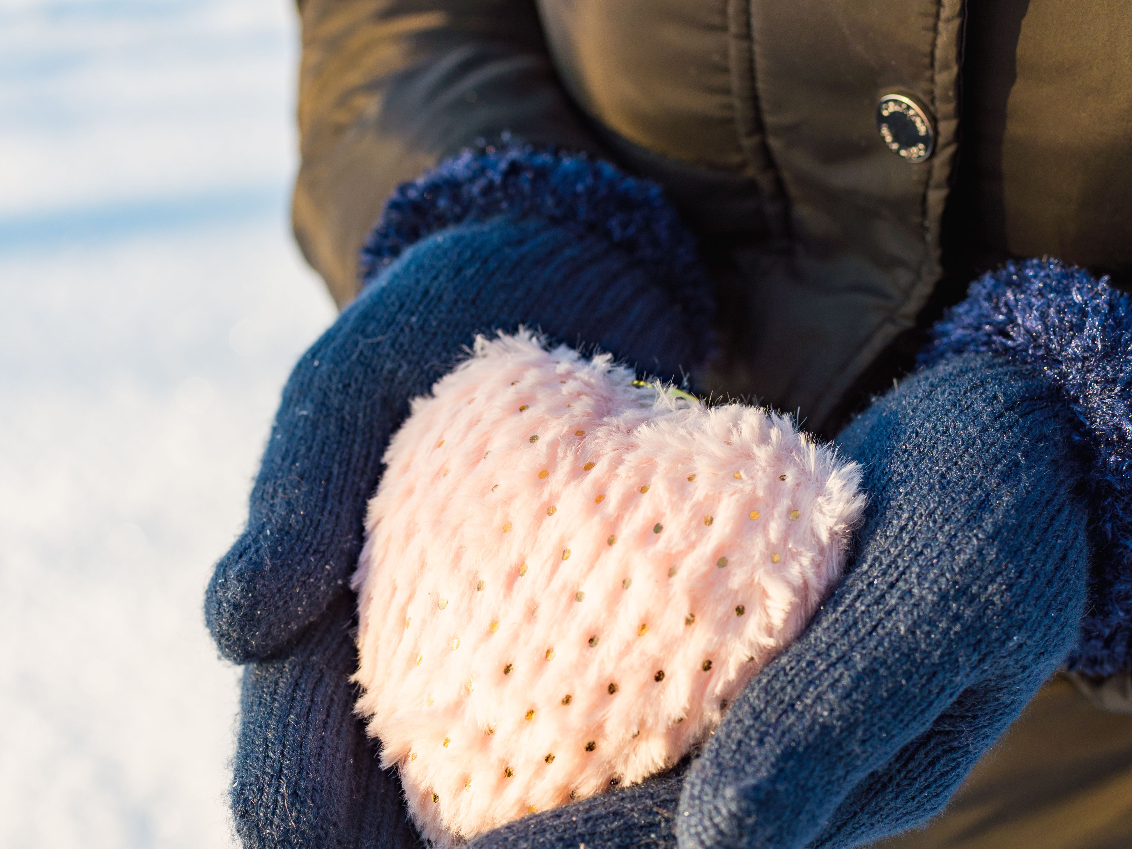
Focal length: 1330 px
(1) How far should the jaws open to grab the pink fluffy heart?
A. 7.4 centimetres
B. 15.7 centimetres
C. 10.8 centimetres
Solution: C
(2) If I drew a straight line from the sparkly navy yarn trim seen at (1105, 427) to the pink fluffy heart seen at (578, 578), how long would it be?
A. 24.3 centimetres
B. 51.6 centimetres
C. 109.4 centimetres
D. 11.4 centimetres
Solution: D
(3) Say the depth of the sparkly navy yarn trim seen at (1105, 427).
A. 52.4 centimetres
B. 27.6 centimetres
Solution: B
